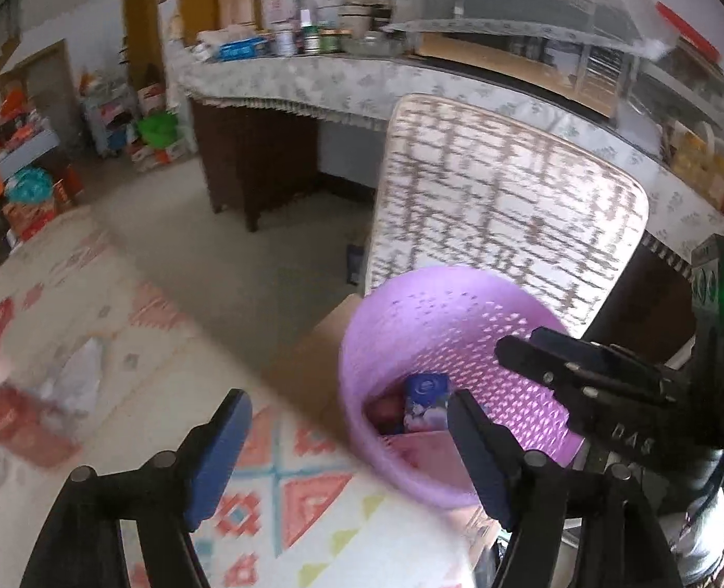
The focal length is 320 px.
Q1. Looking at this photo, would you say the spot at <145, 235> is nearer to the camera than the spot at <477, 419>?
A1. no

Q2. Looking at this photo, would you say the spot at <326, 501> is nearer to the camera than the spot at <78, 268>?
A2. yes

Q3. Looking at this photo, would you say the spot at <603, 435> is nearer to the camera than the spot at <395, 147>?
A3. yes

